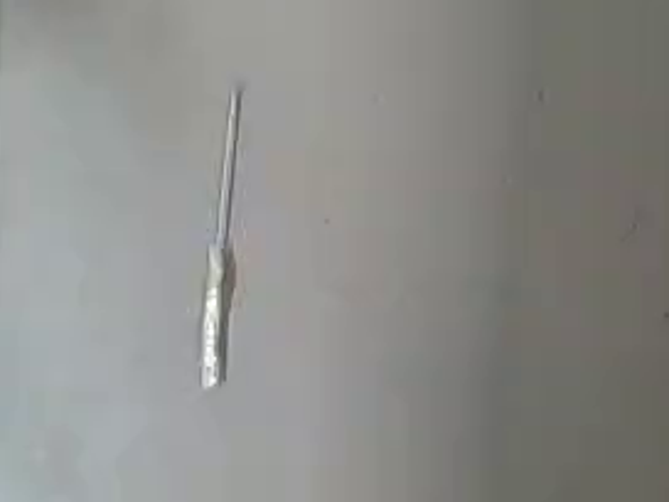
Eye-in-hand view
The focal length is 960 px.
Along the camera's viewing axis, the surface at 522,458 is 23 inches out.
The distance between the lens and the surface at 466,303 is 24 inches.
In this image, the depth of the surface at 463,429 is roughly 24 inches.
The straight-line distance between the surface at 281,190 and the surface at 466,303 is 5 inches.
